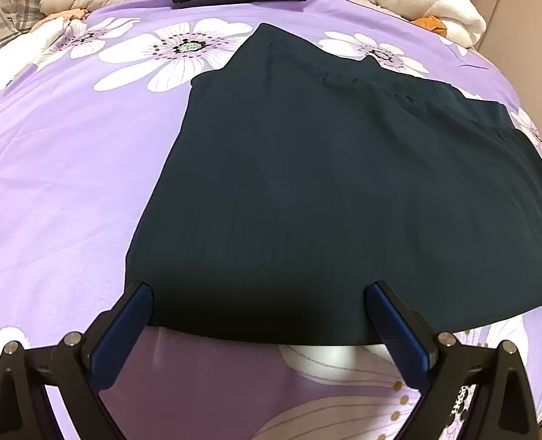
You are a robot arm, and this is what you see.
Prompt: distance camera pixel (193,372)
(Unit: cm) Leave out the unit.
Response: 10.2

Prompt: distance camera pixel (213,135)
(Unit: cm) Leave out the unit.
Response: 14.8

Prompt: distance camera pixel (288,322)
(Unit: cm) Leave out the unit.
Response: 11.2

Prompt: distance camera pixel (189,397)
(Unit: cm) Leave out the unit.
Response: 9.5

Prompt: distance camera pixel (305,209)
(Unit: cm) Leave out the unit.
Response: 13.5

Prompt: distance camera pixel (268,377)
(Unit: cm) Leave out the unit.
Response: 10.7

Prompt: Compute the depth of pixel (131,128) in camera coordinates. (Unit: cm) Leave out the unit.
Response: 18.4

